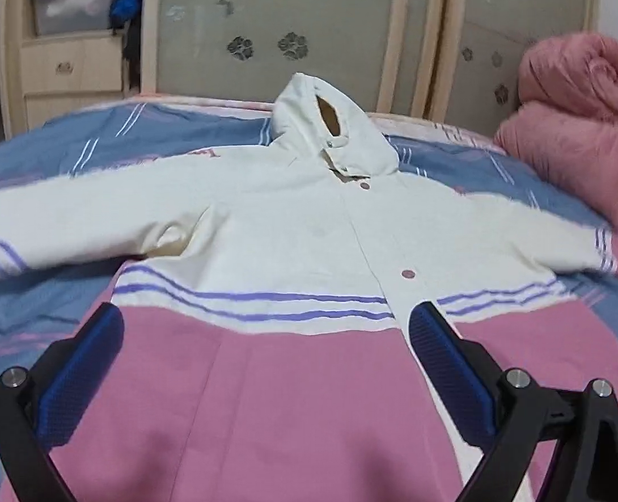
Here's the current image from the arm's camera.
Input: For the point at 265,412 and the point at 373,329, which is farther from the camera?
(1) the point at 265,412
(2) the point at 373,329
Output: 2
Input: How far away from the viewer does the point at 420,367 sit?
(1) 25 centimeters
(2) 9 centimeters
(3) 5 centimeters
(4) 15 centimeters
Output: 1
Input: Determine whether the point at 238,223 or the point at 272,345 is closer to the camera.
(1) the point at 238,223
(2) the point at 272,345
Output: 2
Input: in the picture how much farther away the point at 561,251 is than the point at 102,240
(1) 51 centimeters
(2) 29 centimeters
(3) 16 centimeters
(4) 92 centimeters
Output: 3
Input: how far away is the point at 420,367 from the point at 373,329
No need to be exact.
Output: 5 centimeters
